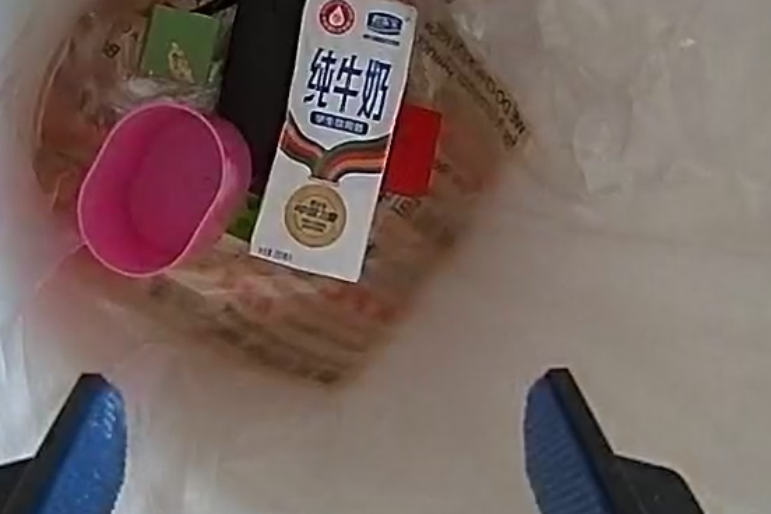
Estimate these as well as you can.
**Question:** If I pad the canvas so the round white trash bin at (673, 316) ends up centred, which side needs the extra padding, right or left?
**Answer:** right

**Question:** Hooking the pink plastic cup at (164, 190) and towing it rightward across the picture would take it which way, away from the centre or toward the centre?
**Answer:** toward the centre

